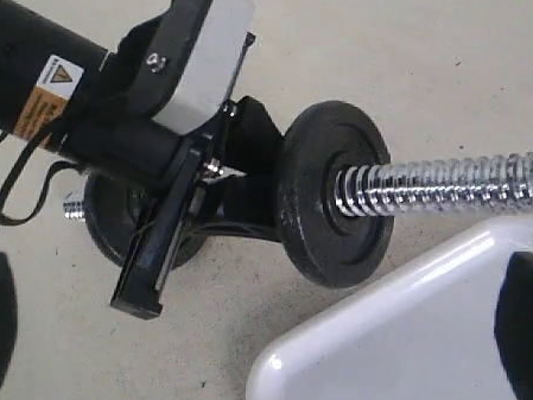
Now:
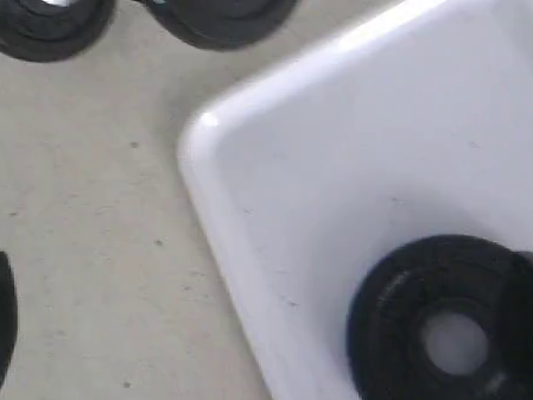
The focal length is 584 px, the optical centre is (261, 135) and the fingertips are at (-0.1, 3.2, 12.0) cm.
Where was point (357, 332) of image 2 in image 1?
out of view
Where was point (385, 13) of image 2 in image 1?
[440, 259]
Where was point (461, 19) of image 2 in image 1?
[506, 265]
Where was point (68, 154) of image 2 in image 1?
[139, 391]
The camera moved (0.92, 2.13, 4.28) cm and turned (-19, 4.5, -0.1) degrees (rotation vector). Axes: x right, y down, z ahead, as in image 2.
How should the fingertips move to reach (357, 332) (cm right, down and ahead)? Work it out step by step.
In image 1: out of view, so can't triangulate
Depth by eye ≈ 26.4 cm
Right of the camera = (x - centre x) · depth / focal length = (357 - 261) · 26.4 / 584 = 4.3 cm
Down from the camera = (y - centre y) · depth / focal length = (332 - 135) · 26.4 / 584 = 8.9 cm
Offset = (right, down, depth) - fingertips = (4.3, 8.9, 26.4) - (-0.1, 3.2, 12.0) = (4.4, 5.7, 14.4) cm
Between the fingers? no
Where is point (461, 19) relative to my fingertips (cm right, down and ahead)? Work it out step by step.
In image 1: (506, 265)
Lens distortion: small
Without the rotation = (506, 265) rotated by (19, -4.5, 0.1) degrees = (450, 68)
Disparity in y = 68 - 19 = 49 px
Pixels from centre = 68 - 135 = -67 px
Depth = (focal length · move down - pixels from centre · move ahead) / disparity = (584 · 2.13 - (-67) · 4.28) / 49 = (1243.92 - (-286.76)) / 49 = 1530.68 / 49 = 31.2 cm
Right of the camera = (x - centre x) · depth / focal length = (461 - 261) · 31.2 / 584 = 10.7 cm
Down from the camera = (y - centre y) · depth / focal length = (19 - 135) · 31.2 / 584 = -6.2 cm
Offset = (right, down, depth) - fingertips = (10.7, -6.2, 31.2) - (-0.1, 3.2, 12.0) = (10.8, -9.4, 19.2) cm
Between the fingers? no
